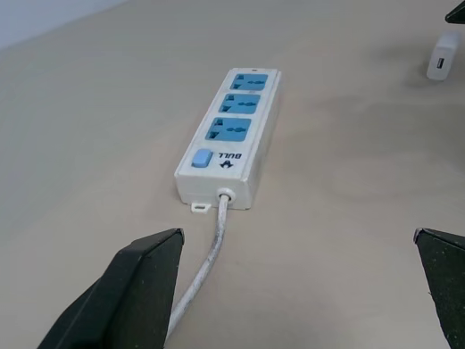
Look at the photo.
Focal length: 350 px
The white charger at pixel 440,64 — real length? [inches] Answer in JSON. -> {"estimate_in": 2.3}
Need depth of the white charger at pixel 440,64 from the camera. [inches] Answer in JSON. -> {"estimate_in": 15.0}
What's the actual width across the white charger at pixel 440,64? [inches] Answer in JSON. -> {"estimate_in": 0.9}
